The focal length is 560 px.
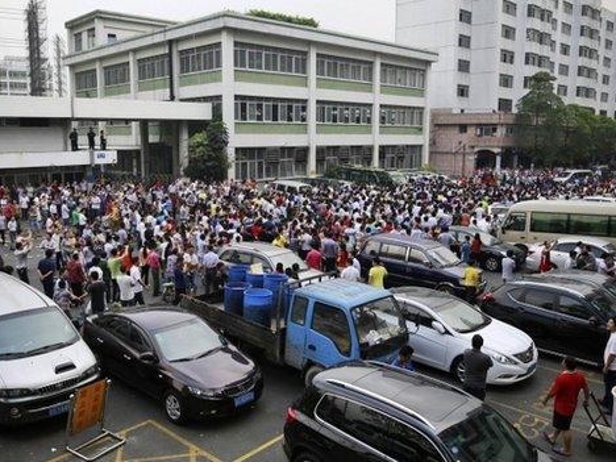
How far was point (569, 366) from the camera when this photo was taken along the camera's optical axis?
7558mm

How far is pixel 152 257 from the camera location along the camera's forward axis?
579 inches

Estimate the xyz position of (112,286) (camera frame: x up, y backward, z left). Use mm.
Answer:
(-1410, -14234, 4987)

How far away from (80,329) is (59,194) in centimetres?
1746

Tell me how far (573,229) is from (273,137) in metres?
26.7

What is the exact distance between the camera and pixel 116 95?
164ft

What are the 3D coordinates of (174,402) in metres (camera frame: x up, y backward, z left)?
(-2.63, -8.59, 2.05)

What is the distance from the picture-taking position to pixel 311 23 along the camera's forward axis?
5240cm

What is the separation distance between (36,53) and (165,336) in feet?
217

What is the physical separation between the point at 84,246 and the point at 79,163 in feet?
64.8

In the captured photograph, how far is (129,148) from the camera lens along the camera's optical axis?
4793 centimetres

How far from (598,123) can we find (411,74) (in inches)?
865

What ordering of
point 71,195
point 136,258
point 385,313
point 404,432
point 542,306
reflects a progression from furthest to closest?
point 71,195 > point 136,258 > point 542,306 > point 385,313 > point 404,432

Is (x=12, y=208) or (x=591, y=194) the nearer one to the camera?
(x=12, y=208)

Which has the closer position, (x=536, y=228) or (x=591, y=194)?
(x=536, y=228)

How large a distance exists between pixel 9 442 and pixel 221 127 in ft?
105

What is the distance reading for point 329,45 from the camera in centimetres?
4587

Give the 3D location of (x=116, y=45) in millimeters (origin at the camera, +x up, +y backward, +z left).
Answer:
(15816, -47591, 16335)

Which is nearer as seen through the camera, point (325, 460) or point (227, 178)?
point (325, 460)

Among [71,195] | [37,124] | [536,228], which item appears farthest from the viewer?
[37,124]

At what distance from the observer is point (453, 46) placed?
209ft

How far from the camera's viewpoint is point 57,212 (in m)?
23.6

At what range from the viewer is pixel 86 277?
45.0ft
